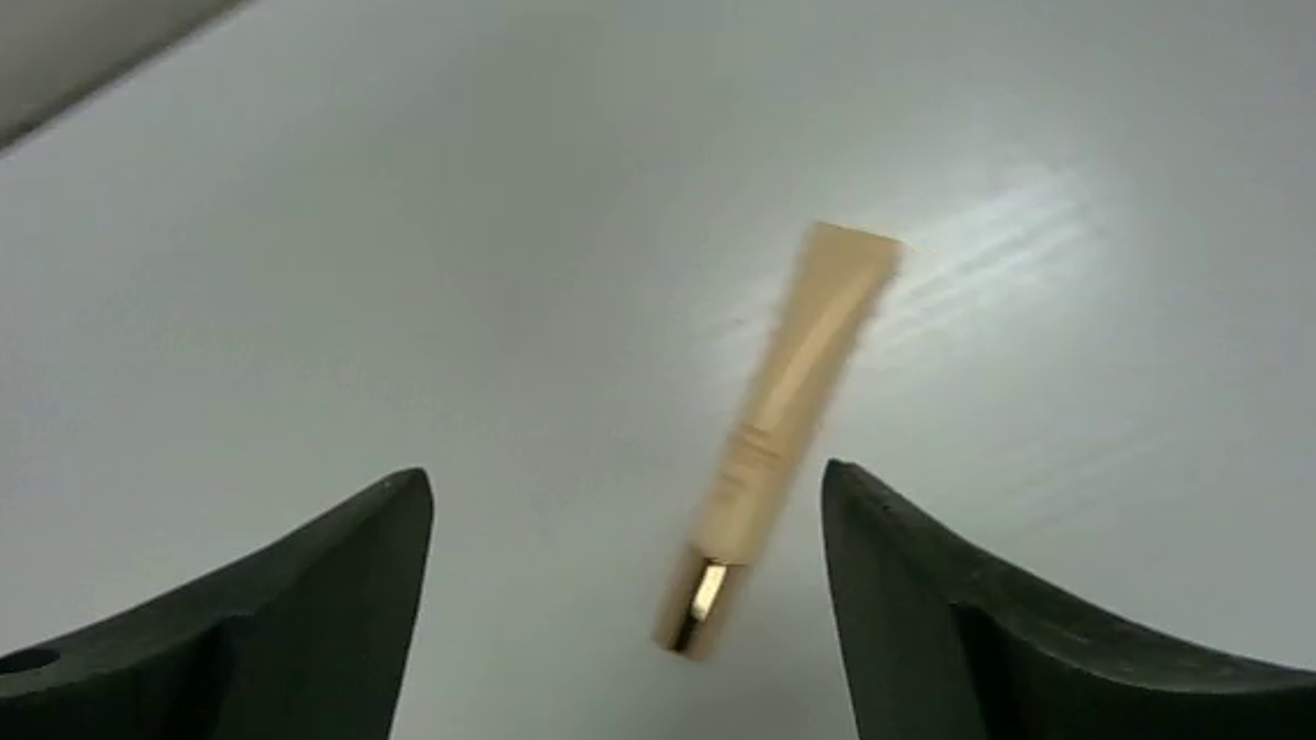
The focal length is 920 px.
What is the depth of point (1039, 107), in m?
0.251
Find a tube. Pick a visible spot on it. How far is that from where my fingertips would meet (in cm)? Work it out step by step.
Where the fingertips would meet: pixel (624, 488), depth ≈ 14.9 cm
Tube: pixel (780, 415), depth ≈ 25.6 cm
Forward = object depth − fingertip depth = 25.6 − 14.9 = 10.7 cm
Right of the fingertips ≈ 4.0 cm
Down from the fingertips ≈ -0.7 cm
Total distance = √(forward² + right² + down²) = √(10.7² + 4.0² + (-0.7)²) = 11.4 cm
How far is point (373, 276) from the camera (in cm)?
29.8
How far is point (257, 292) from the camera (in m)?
0.308
